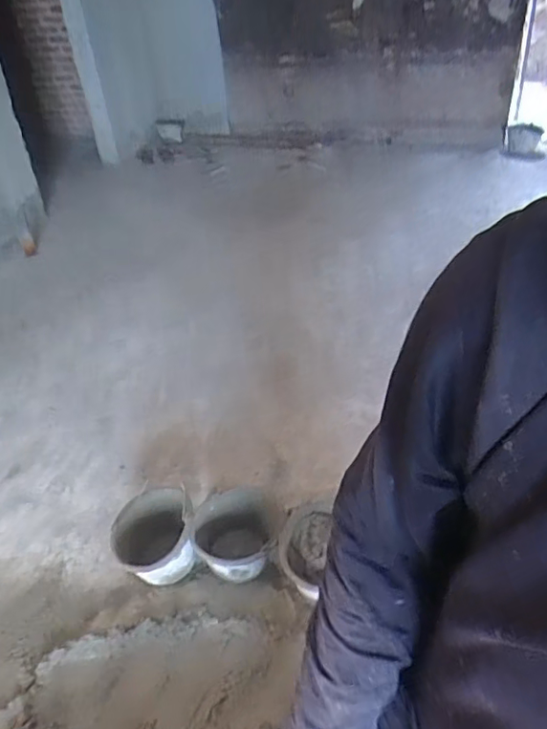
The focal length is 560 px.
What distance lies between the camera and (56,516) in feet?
5.86

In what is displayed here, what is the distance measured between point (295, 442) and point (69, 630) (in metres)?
0.87

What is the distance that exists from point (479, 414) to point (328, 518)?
1.31 meters

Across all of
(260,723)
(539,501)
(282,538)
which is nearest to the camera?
(539,501)

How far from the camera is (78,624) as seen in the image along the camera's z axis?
4.874ft

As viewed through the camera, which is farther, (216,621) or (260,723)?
(216,621)

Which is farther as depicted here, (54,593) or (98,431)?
(98,431)

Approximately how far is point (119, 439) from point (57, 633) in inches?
27.11

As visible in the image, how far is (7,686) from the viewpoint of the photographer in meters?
1.36

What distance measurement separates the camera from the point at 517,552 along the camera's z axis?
8.62 inches

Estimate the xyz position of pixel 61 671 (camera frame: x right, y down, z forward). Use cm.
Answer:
(-51.3, 74.2, 134.7)

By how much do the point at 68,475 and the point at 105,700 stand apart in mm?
766

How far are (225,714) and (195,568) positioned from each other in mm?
379

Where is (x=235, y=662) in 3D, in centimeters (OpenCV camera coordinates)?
(-9.1, 72.0, 134.5)

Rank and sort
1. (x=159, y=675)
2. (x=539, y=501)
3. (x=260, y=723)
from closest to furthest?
1. (x=539, y=501)
2. (x=260, y=723)
3. (x=159, y=675)

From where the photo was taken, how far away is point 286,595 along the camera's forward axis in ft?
4.84

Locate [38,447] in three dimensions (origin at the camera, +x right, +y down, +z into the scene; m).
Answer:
(-0.822, 0.290, 1.948)

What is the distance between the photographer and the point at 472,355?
220 mm

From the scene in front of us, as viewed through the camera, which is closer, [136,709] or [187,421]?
[136,709]

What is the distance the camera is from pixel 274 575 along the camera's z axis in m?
1.53

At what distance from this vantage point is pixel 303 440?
1.90 m

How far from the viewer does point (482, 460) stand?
0.750ft

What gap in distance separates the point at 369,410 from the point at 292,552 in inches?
28.19
